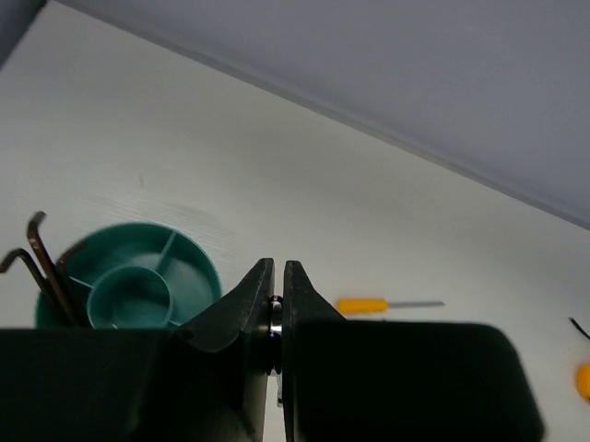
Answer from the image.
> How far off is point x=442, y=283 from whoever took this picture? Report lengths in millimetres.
About 508 millimetres.
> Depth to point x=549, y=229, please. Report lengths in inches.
I'd estimate 23.6 inches.
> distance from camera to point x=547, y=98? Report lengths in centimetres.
The camera is 41.9 centimetres from point x=547, y=98.
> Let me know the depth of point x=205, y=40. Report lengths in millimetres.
It's roughly 471 millimetres from the lens.
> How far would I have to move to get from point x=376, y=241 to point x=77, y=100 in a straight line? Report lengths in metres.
It's about 0.420 metres.
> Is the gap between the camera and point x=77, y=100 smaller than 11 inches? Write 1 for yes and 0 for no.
0
